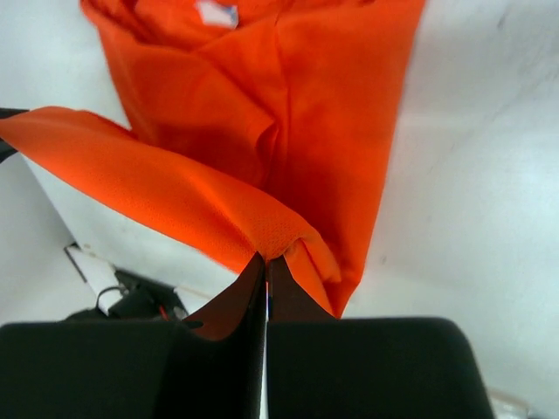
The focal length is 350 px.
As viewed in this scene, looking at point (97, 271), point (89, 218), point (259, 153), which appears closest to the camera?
point (259, 153)

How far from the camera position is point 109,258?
24.16 inches

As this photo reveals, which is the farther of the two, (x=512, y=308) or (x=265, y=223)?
(x=512, y=308)

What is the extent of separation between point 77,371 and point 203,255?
37.8 centimetres

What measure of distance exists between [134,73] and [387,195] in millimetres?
210

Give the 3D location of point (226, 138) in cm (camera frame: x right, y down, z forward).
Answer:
(-4.0, -5.4, 25.0)

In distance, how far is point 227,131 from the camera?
0.247 meters

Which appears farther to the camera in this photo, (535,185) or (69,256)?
(69,256)

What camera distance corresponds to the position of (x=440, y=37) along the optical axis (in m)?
0.158

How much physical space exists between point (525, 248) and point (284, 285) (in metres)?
0.157

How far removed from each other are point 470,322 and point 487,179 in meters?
0.109

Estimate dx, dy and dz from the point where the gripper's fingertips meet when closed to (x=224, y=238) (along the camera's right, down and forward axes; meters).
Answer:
(-0.022, -0.007, 0.018)

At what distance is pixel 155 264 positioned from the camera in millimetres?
499

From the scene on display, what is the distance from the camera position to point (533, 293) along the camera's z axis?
19.6cm

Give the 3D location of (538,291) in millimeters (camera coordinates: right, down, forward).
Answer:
(147, 45, 194)

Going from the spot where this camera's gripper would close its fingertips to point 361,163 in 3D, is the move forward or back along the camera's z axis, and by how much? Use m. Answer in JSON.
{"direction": "forward", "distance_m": 0.064}

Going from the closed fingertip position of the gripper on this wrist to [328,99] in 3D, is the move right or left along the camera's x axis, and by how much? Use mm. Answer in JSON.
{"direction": "right", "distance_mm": 33}

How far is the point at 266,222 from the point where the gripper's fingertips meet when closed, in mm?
17

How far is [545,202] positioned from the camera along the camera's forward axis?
168 millimetres

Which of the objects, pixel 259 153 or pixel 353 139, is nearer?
pixel 353 139

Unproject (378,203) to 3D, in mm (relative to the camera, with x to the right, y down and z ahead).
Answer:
(63, -6, 224)

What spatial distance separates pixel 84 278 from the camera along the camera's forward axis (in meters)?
0.771

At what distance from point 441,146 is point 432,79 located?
1.38 inches

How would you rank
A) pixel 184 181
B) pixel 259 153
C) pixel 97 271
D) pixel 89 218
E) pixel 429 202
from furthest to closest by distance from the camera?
pixel 97 271 → pixel 89 218 → pixel 259 153 → pixel 429 202 → pixel 184 181

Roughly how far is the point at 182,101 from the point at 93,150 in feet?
0.295

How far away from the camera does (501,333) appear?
222 millimetres

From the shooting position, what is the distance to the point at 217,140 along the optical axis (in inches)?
10.08
